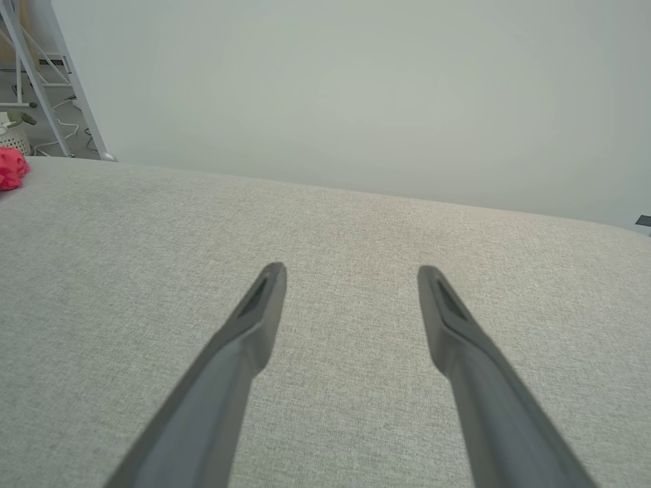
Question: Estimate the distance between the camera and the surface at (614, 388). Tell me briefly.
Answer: The depth is 224mm.

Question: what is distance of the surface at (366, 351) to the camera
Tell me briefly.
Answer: Estimated at 244mm.

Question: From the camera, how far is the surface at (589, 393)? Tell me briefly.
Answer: Its depth is about 221mm.

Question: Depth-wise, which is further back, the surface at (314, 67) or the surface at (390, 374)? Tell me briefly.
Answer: The surface at (314, 67).

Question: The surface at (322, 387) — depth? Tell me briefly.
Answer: I'd say 223mm.

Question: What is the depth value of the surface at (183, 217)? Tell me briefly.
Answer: 374mm from the camera.

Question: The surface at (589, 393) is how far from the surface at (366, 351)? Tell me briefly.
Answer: They're about 158mm apart.

